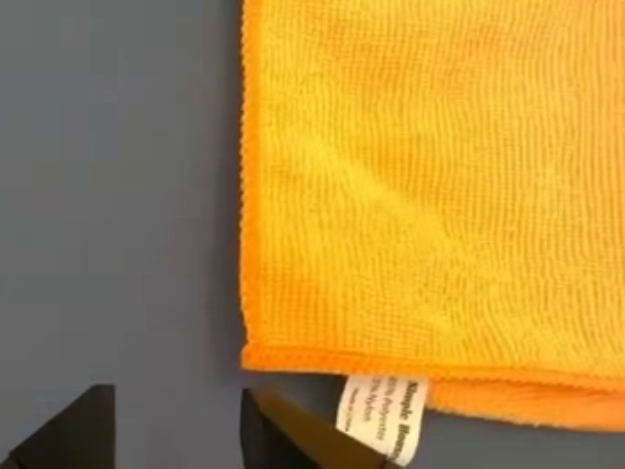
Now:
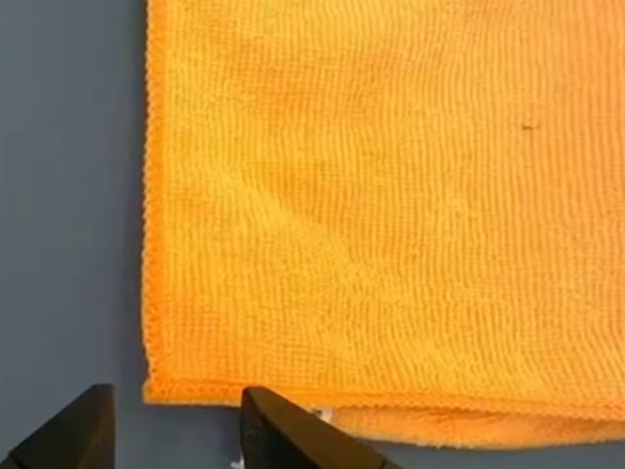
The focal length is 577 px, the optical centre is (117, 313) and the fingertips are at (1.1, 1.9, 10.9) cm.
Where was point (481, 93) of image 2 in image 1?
[586, 67]
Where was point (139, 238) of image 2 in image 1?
[236, 208]
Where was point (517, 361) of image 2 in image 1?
[622, 340]
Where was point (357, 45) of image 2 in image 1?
[456, 19]
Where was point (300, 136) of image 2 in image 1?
[394, 111]
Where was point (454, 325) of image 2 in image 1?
[554, 303]
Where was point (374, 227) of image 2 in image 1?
[471, 202]
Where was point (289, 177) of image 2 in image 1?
[384, 151]
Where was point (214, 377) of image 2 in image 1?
[312, 344]
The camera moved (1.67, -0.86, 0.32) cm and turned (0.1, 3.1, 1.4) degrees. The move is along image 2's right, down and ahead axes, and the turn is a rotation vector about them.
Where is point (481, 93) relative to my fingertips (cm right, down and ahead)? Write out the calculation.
Match in image 1: (586, 67)
Lens distortion: small
Corrected for the turn = (586, 67) rotated by (-0.1, -3.1, -1.4) degrees = (530, 68)
Parallax in x = 530 - 481 = 49 px
Pixels from centre = 530 - 117 = 413 px
Depth = (focal length * move right - pixels from centre * move ahead) / parallax = (577 * 1.67 - 413 * 0.32) / 49 = (963.59 - 132.16) / 49 = 831.43 / 49 = 17.0 cm
Right of the camera ≈ 10.9 cm
Down from the camera ≈ -6.6 cm
From the fingertips = (right, down, depth) - fingertips = (10.9, -6.6, 17.0) - (1.1, 1.9, 10.9) = (9.8, -8.5, 6.1) cm
Between the fingers? no
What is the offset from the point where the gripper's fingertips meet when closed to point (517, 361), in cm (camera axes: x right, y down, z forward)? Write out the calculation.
Match in image 1: (622, 340)
Lens distortion: small
Corrected for the turn = (622, 340) rotated by (-0.1, -3.1, -1.4) degrees = (570, 328)
Parallax in x = 570 - 517 = 53 px
Pixels from centre = 570 - 117 = 453 px
Depth = (focal length * move right - pixels from centre * move ahead) / parallax = (577 * 1.67 - 453 * 0.32) / 53 = (963.59 - 144.96) / 53 = 818.63 / 53 = 15.4 cm
Right of the camera ≈ 10.8 cm
Down from the camera ≈ 1.3 cm
From the fingertips = (right, down, depth) - fingertips = (10.8, 1.3, 15.4) - (1.1, 1.9, 10.9) = (9.7, -0.6, 4.5) cm
Between the fingers? no
